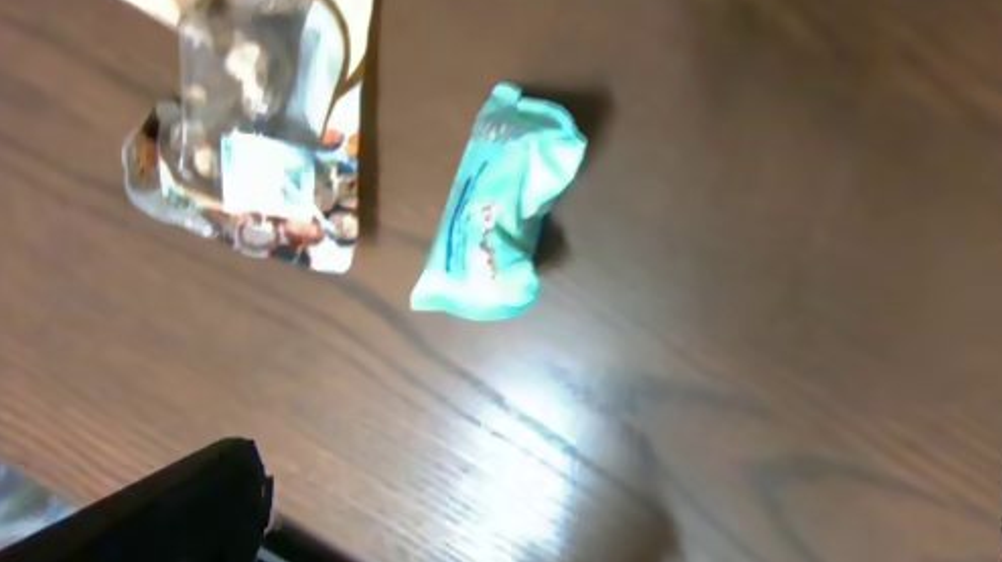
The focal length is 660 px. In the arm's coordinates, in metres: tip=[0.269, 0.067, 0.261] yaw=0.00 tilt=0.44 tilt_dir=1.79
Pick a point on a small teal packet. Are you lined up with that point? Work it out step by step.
Small teal packet: at (502, 207)
Going straight down, the gripper lands at: (630, 295)
Gap right in the image ≈ -0.060 m
Gap up in the image ≈ 0.047 m
Image right, in the arm's axes = (cos(yaw), sin(yaw)) = (cos(0.00), sin(0.00)) = (1.000, 0.000)
Image up, in the arm's axes = (-sin(yaw), cos(yaw)) = (0.000, 1.000)
Move = gap right * image right + gap up * image up = -0.060 * (1.000, 0.000) + 0.047 * (0.000, 1.000) = (-0.060, 0.047) m
Goal = tip + move = (0.269, 0.067) + (-0.060, 0.047) = (0.209, 0.114) m
Length of the move = sqrt((-0.060)^2 + 0.047^2) = 0.076 m
Lined up (within 0.02 m)? 0.076 >= 0.02, so no
